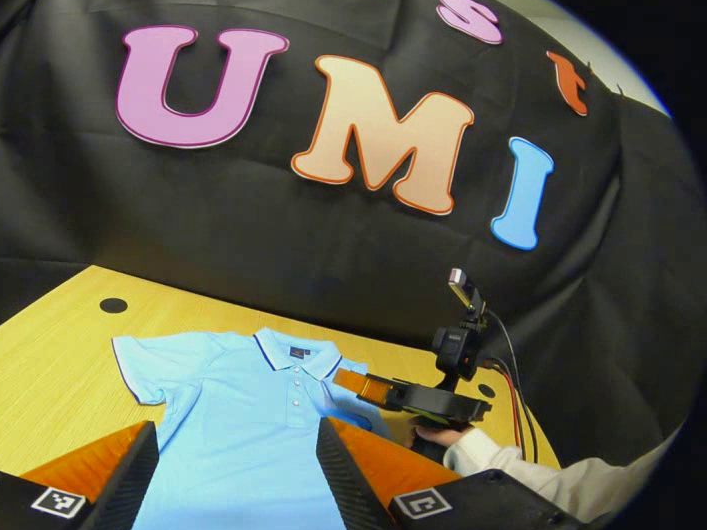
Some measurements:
straight-line distance the light blue polo shirt at x=243, y=466 to the spot at pixel x=335, y=364 ... 28.0 centimeters
far object the spot at pixel x=79, y=500 vs the light blue polo shirt at x=243, y=466 ... the light blue polo shirt at x=243, y=466
the spot at pixel x=335, y=364 depth ... 53.5 centimeters
the spot at pixel x=420, y=361 z distance from camera ... 65.7 centimeters
direct distance the spot at pixel x=316, y=396–the wooden bench at x=23, y=396 ... 41.5 centimeters
more distant: the spot at pixel x=316, y=396 or the wooden bench at x=23, y=396 ... the spot at pixel x=316, y=396
